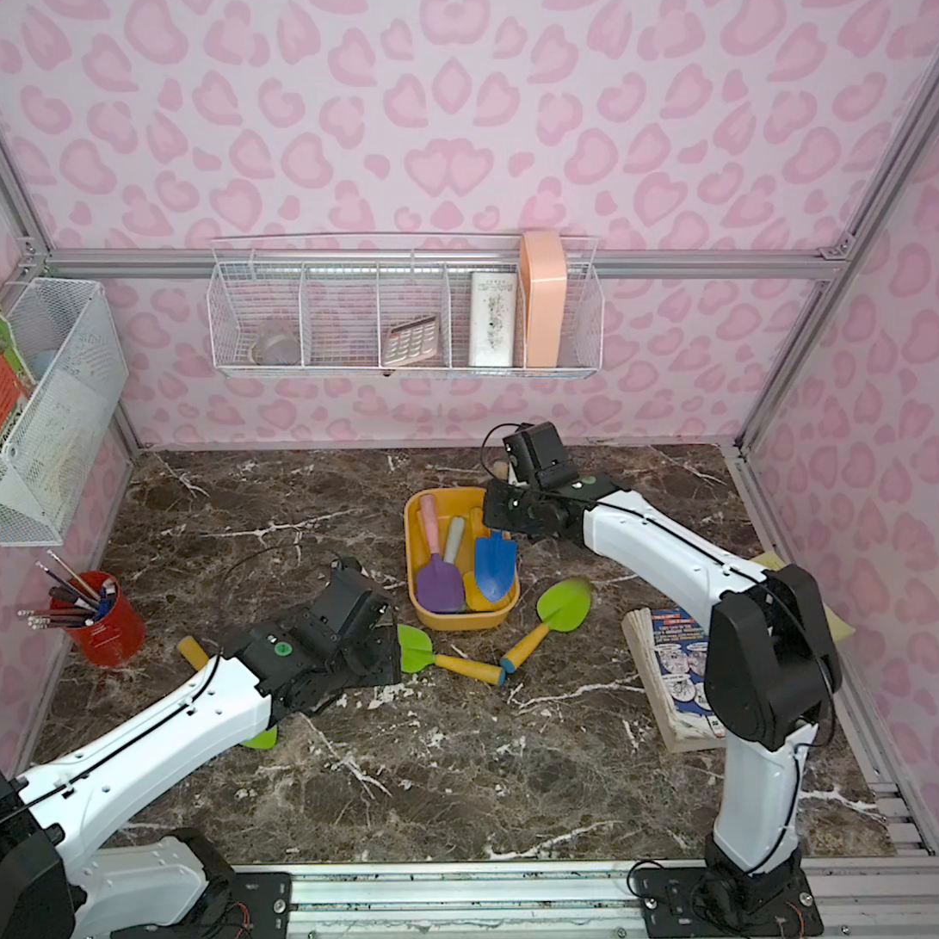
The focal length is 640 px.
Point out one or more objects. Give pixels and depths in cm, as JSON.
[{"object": "green shovel yellow handle", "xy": [563, 605], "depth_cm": 101.3}, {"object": "purple shovel pink handle", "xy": [441, 587], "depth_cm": 101.6}, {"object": "pink box on shelf", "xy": [546, 268], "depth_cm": 82.8}, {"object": "small calculator on shelf", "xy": [416, 339], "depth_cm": 96.0}, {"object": "red pen cup", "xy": [108, 627], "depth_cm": 88.5}, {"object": "white box on shelf", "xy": [492, 295], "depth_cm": 93.6}]
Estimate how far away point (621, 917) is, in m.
0.744
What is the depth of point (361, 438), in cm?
126.8
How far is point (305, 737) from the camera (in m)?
0.884
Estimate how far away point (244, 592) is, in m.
1.034
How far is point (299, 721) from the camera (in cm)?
89.7
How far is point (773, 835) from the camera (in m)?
0.609
